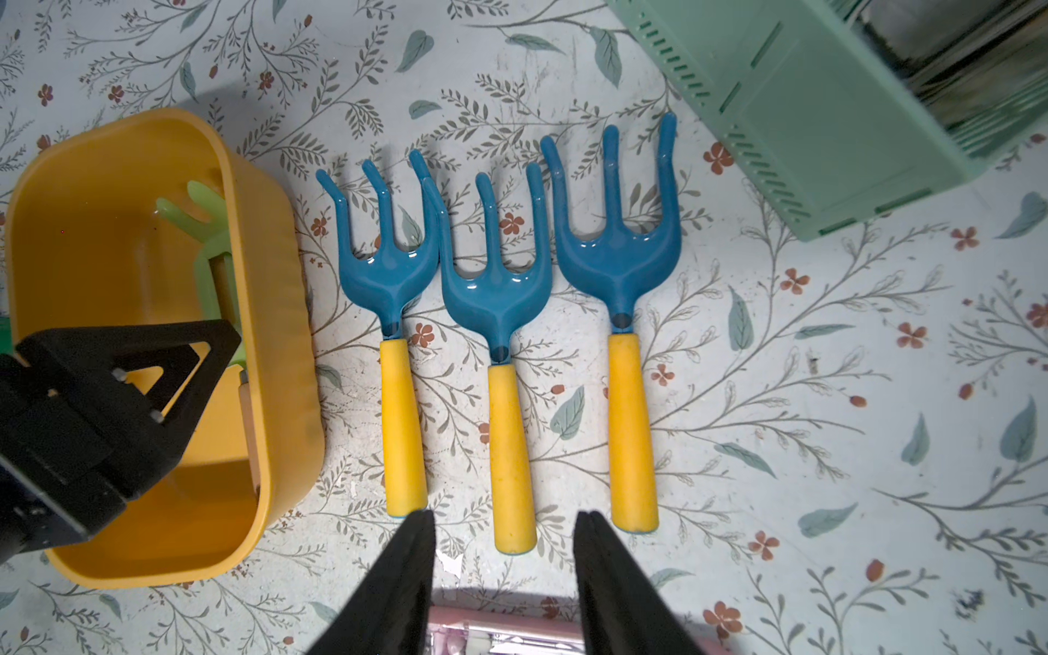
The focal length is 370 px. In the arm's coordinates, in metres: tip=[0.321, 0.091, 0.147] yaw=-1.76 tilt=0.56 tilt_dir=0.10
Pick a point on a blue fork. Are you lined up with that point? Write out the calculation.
Blue fork: pixel (620, 265)
Where the gripper would land: (550, 423)
Offset right in the picture ≈ 0.042 m
Offset up in the picture ≈ 0.090 m
Picture right, in the arm's axes = (cos(yaw), sin(yaw)) = (cos(-1.76), sin(-1.76)) = (-0.188, -0.982)
Picture up, in the arm's axes = (-sin(yaw), cos(yaw)) = (0.982, -0.188)
Move = offset right · picture right + offset up · picture up = 0.042 · (-0.188, -0.982) + 0.090 · (0.982, -0.188) = (0.080, -0.058) m
Goal = tip + move = (0.321, 0.091) + (0.080, -0.058) = (0.401, 0.033) m
Length of the move = √(0.080² + (-0.058)²) = 0.099 m
Lined up (within 0.02 m)? 0.099 ≥ 0.02, so no
